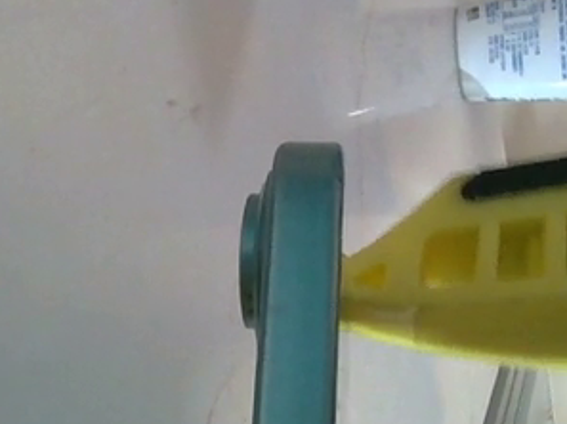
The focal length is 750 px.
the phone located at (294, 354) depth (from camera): 6.9 cm
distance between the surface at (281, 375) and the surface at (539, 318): 6.5 cm
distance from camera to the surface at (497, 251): 12.6 cm
